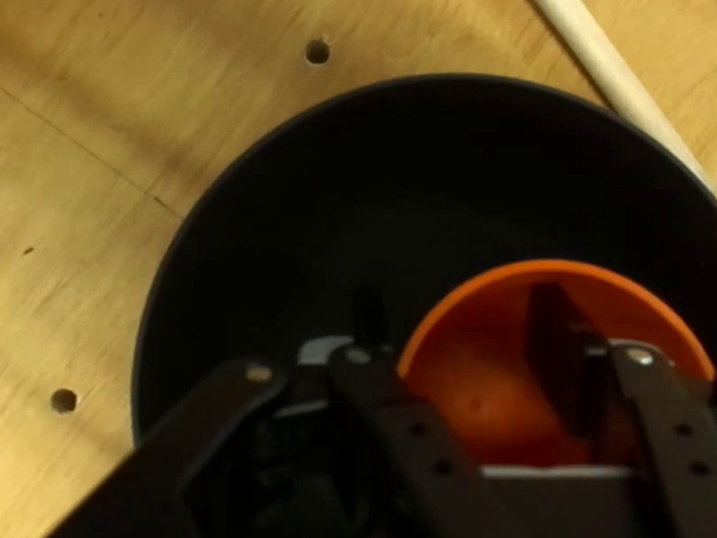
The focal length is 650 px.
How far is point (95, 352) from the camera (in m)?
0.242
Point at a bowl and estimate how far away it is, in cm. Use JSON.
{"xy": [383, 165], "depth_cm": 21.0}
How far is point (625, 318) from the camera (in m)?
0.158
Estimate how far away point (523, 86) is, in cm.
17.5
